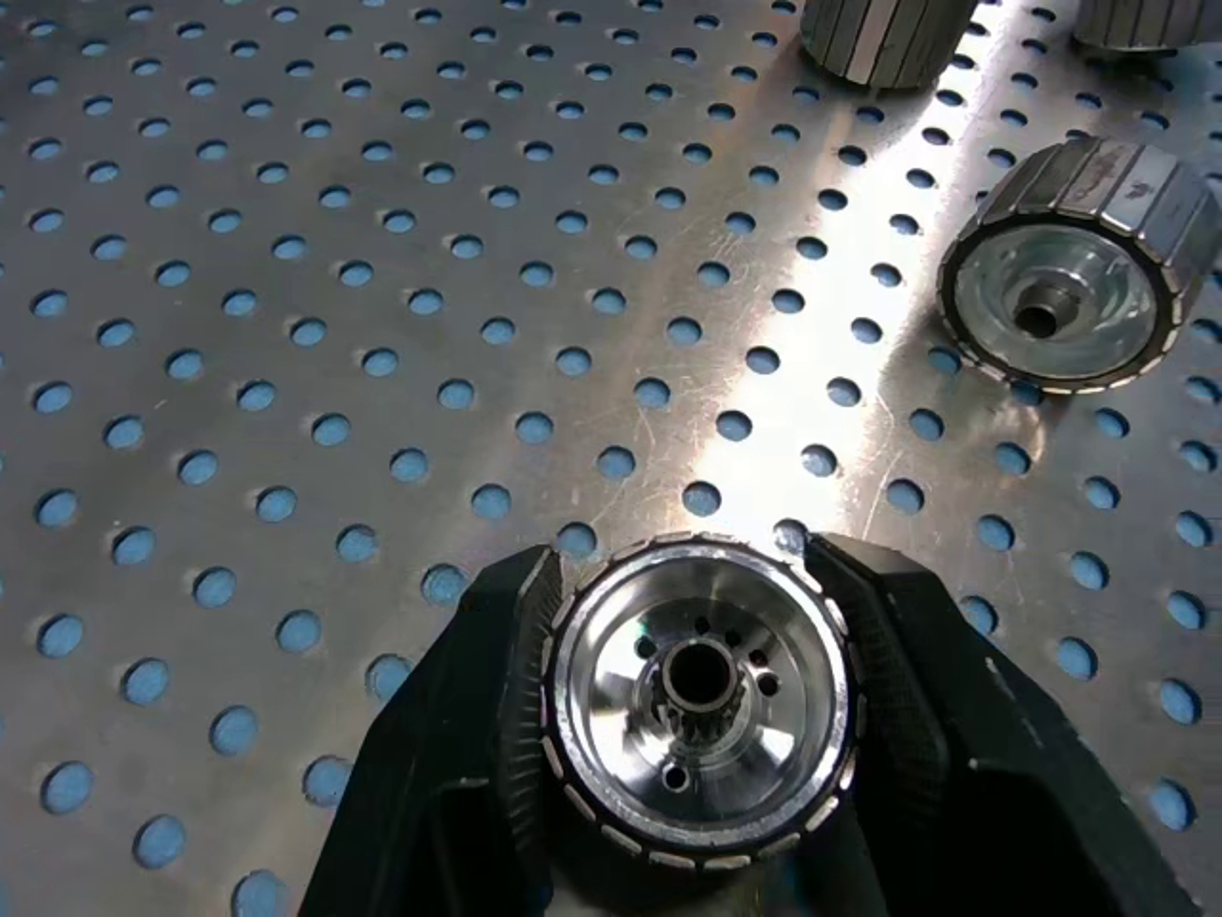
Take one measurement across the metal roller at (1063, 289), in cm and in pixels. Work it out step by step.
Real span ≈ 4.5 cm
Edges: (1017, 380), (1138, 146)
Span in the image = √((1138 − 1017)² + (380 − 146)²) = 263 px
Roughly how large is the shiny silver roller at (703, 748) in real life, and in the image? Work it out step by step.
Real span ≈ 4.1 cm
Edges: (703, 535), (703, 870)
Span in the image = 870 − 535 = 335 px
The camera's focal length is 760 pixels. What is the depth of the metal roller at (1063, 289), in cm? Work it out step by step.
Depth = focal length × real span / span in the image = 760 × 4.5 / 263 = 13.0 cm
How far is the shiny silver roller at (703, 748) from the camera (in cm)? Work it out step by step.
Depth = focal length × real span / span in the image = 760 × 4.1 / 335 = 9.3 cm
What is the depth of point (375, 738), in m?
0.073
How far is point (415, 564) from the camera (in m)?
0.117
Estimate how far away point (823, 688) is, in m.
0.089
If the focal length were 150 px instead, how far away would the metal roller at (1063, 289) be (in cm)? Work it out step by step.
Depth = focal length × real span / span in the image = 150 × 4.5 / 263 = 2.6 cm
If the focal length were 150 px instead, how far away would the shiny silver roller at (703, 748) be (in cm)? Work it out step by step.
Depth = focal length × real span / span in the image = 150 × 4.1 / 335 = 1.8 cm
